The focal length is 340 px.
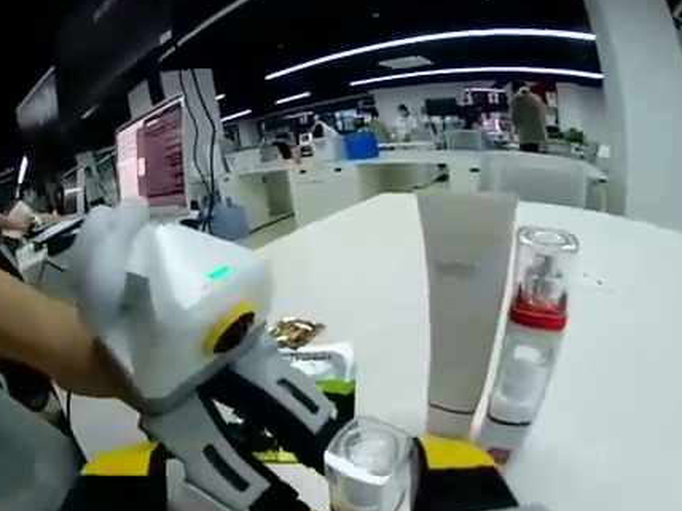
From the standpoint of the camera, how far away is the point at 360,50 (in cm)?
434.6

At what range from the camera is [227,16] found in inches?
118.56

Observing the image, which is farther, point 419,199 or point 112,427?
point 112,427

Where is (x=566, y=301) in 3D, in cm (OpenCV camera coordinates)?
(13.4, 2.2, 16.3)

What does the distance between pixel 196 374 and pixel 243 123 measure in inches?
217.67

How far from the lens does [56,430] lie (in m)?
0.217

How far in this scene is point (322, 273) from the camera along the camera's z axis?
0.585 m

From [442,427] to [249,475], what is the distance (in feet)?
0.543

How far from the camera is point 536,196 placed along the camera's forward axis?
3.450ft

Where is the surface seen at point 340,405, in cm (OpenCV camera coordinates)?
(0.2, 13.3, 27.9)

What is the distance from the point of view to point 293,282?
0.559 meters

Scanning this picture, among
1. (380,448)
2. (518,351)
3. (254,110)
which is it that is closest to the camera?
(380,448)

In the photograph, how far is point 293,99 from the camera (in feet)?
16.741

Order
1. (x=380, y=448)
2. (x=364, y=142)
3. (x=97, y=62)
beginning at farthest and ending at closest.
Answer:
(x=364, y=142)
(x=97, y=62)
(x=380, y=448)

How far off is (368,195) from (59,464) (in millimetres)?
2831

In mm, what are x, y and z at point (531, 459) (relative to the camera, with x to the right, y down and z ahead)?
(157, 148, 194)

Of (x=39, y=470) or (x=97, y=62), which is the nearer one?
(x=39, y=470)

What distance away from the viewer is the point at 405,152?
123.40 inches

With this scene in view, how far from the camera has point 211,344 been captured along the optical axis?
0.113m

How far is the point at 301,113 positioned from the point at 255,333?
5.610m

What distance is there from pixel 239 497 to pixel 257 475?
0.045ft

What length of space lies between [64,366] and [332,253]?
56.1 cm
